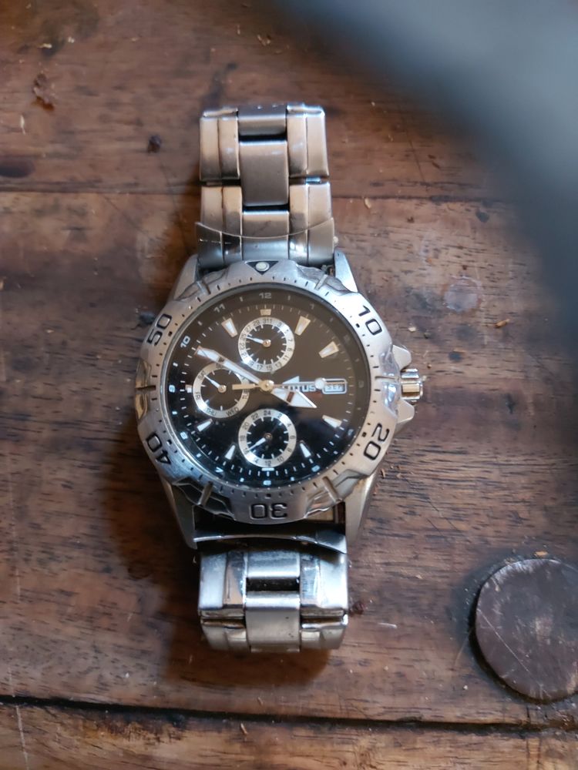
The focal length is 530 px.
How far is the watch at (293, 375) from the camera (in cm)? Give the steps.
Edges: (325, 124), (198, 615)
Actual span ≈ 9.3 cm
Span in pixels = √((325 - 198)² + (615 - 124)²) = 507 px
Distance from the camera = focal length × actual span / span in pixels = 530 × 9.3 / 507 = 9.7 cm
